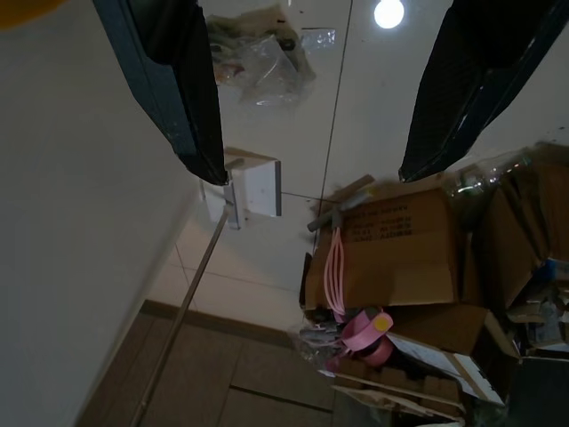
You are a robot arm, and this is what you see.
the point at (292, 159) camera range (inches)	39.5
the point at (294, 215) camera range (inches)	45.9
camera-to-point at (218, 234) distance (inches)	41.6
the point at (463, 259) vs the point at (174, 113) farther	point at (463, 259)
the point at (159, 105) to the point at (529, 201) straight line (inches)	36.5
